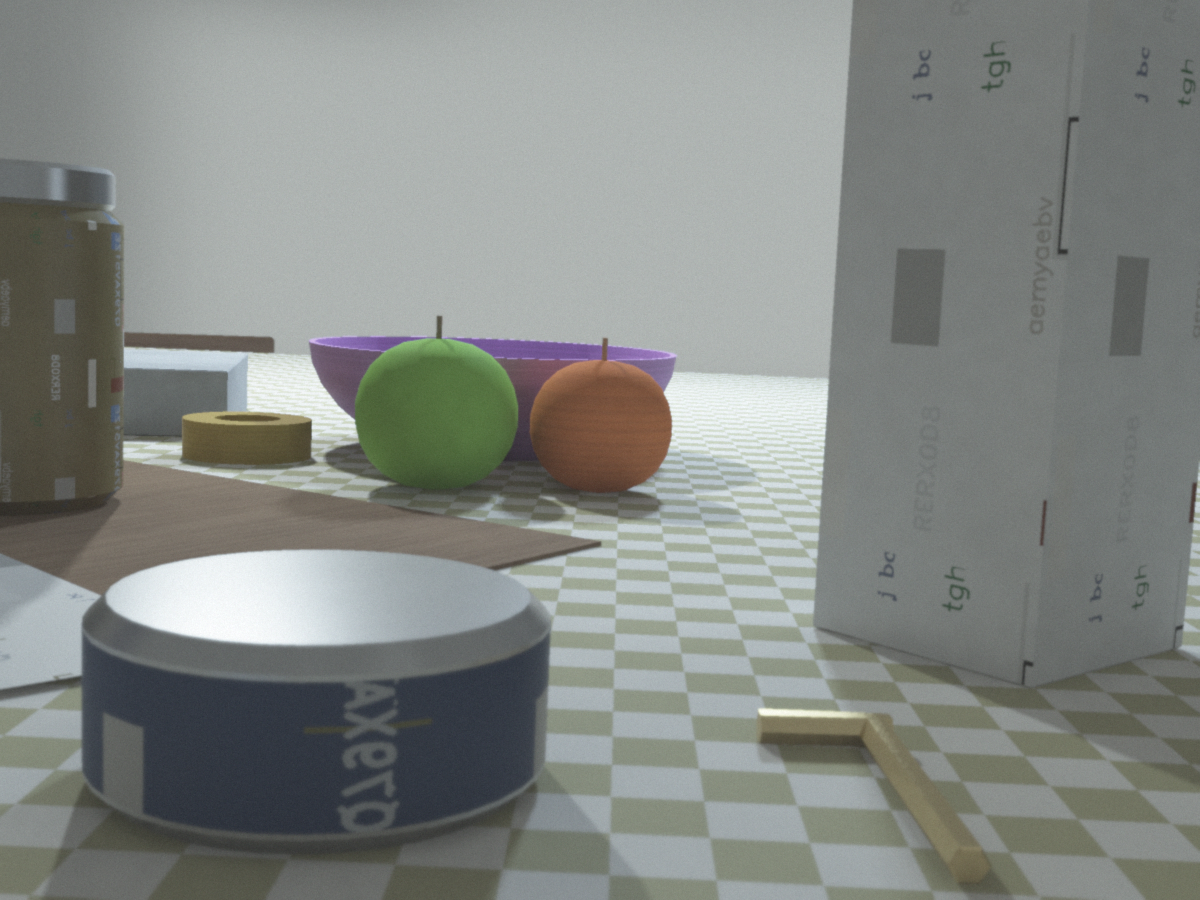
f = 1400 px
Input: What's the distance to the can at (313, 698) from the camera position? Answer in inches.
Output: 8.7
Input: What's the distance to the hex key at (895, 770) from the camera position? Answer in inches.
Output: 10.5
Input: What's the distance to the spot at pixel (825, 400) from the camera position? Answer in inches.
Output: 47.5
